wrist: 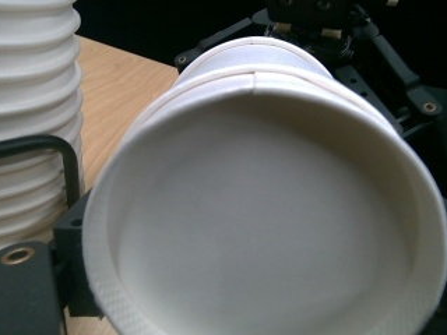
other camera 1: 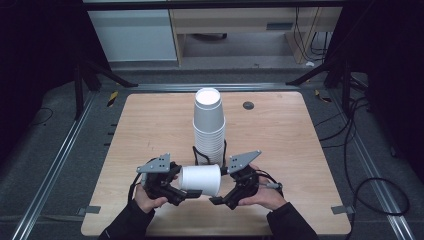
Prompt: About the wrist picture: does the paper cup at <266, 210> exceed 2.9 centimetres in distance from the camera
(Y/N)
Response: Y.

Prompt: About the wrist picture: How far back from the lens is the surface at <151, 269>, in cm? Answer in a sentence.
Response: It's 7.2 centimetres away.

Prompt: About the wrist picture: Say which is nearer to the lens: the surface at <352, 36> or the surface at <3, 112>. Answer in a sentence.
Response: The surface at <3, 112> is nearer.

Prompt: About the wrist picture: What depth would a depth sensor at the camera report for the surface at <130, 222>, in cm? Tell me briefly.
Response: About 6.9 centimetres from the camera.

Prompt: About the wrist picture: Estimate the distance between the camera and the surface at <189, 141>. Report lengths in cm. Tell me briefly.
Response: 6.3 centimetres from the camera.

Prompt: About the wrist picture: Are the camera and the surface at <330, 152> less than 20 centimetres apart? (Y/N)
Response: Y.

